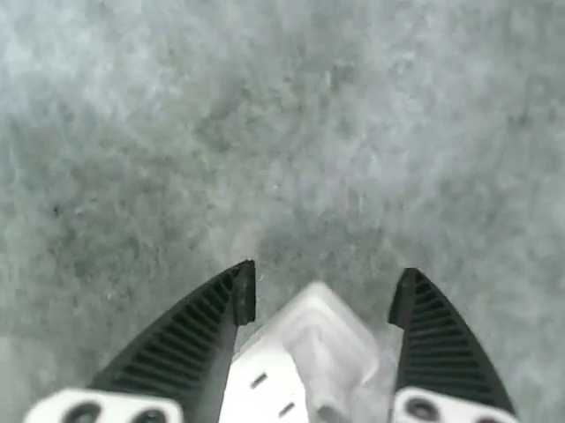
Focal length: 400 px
The surface at (x=365, y=102) has a depth from the camera of 118 millimetres.
Taking the surface at (x=493, y=36) as the reference, the surface at (x=8, y=339) is farther away by 26 millimetres.
The depth of the surface at (x=168, y=329) is 94 millimetres.
From the lens, the surface at (x=324, y=26) is about 115 millimetres away.
Measured from the camera, the surface at (x=480, y=125) is 119 millimetres away.
Looking through the camera, the surface at (x=161, y=392) is about 79 millimetres away.
The vector from the surface at (x=365, y=102) to the surface at (x=493, y=36) has a length of 40 millimetres.
The distance separating the surface at (x=8, y=339) and the surface at (x=324, y=26) is roughly 149 millimetres.
